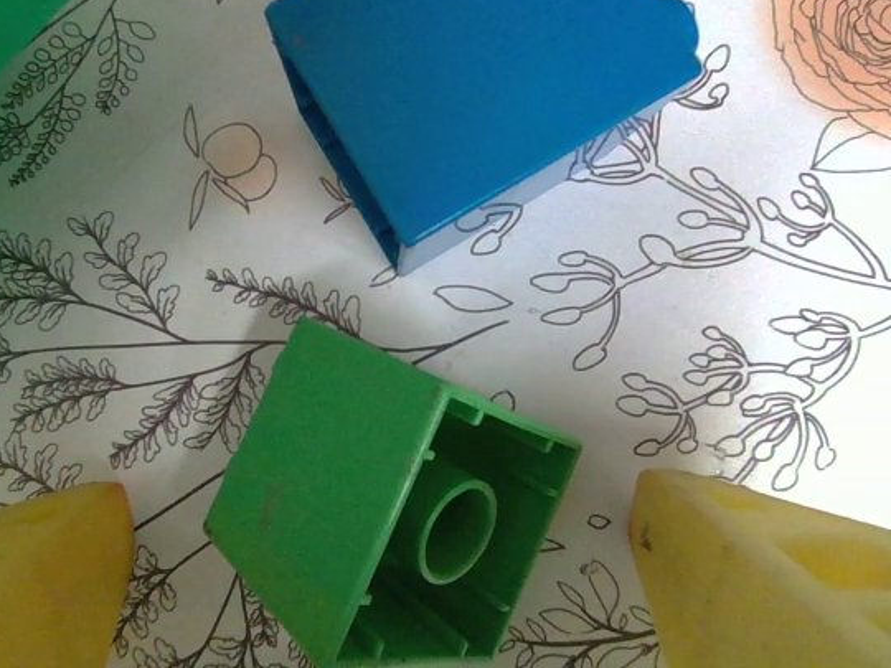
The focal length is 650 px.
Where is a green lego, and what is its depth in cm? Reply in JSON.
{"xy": [388, 522], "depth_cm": 6.5}
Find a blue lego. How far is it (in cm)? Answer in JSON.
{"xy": [487, 60], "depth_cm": 7.0}
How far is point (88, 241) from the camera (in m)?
0.101
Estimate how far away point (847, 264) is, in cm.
9.8
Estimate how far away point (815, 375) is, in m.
0.096
